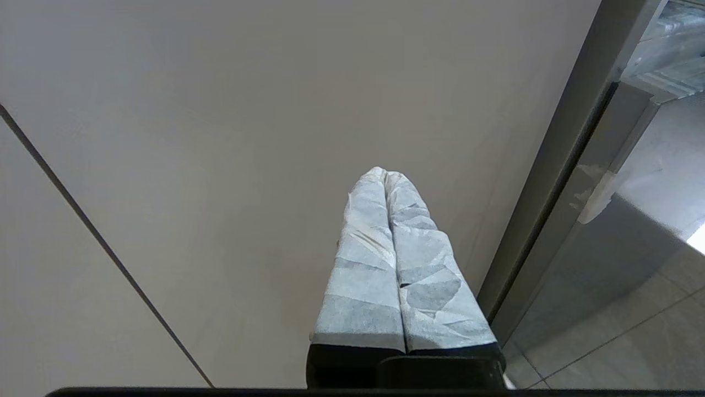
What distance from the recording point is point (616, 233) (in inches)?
20.02

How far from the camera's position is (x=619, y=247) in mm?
534

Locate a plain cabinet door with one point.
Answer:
(220, 165)

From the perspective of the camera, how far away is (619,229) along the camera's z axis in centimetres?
50.3
